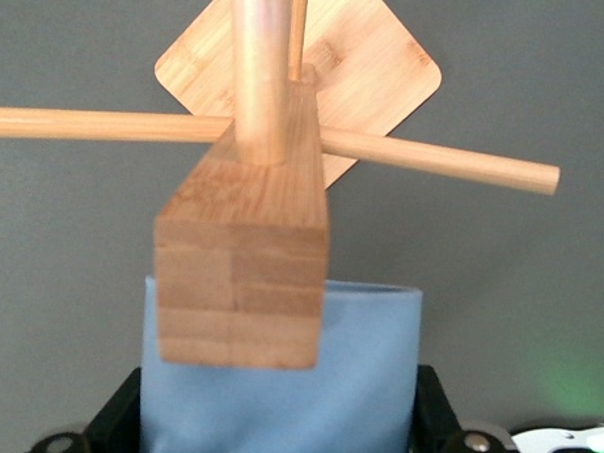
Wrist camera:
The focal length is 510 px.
- How much farther off is the spot at pixel (144,266) than the cup at (278,434) (millimetres)? A rough figure will do.
- 332 mm
- Tell me how far into the scene the spot at pixel (567,296) sits, measured from the camera. Measure in millimetres. A rough figure will do.
- 453 mm
- What's the camera depth reading for the spot at pixel (62,121) (millimetres)? A rough figure will do.
- 160 mm
- Report the depth value at the spot at pixel (561,58). Measure in millimetres. A rough figure will do.
- 377 mm
